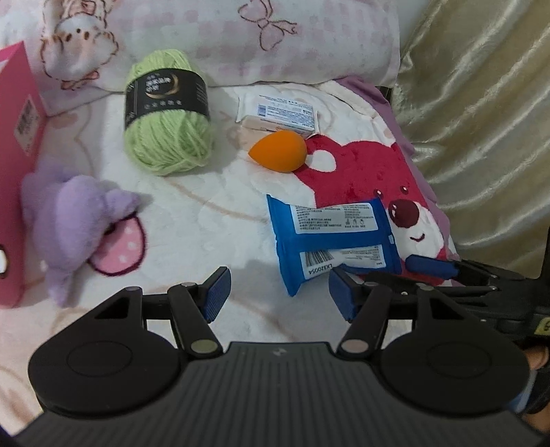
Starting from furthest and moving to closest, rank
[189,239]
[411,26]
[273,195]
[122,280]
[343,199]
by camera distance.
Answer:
[411,26] > [343,199] > [273,195] > [189,239] > [122,280]

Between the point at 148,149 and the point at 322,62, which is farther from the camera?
the point at 322,62

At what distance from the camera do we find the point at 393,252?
0.760 feet

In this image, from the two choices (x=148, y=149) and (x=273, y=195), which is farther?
(x=273, y=195)

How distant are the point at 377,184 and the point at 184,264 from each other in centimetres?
22.1

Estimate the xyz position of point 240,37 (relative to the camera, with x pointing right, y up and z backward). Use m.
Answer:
(-0.040, 0.190, -0.232)

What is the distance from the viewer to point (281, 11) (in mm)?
224

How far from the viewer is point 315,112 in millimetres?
282

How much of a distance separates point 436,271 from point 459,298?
0.085 meters

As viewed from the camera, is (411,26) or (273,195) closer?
(273,195)

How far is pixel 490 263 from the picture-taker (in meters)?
0.430

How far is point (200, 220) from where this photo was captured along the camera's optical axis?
8.02 inches

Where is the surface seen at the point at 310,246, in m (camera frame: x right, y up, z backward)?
(0.026, -0.026, -0.198)

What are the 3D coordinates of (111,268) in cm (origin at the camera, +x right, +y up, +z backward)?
(-12.7, -4.3, -16.3)

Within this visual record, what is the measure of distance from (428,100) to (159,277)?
0.730 metres

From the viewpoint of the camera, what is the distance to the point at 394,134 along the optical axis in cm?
33.8

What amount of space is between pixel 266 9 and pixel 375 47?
0.169m

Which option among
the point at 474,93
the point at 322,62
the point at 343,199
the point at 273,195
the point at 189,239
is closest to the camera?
the point at 189,239

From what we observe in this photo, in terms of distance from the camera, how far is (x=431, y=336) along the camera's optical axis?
2.28 inches

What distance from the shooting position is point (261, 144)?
0.762 ft

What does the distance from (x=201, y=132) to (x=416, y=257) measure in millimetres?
226

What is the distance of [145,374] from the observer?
1.81 inches

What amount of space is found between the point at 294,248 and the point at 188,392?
0.154 meters
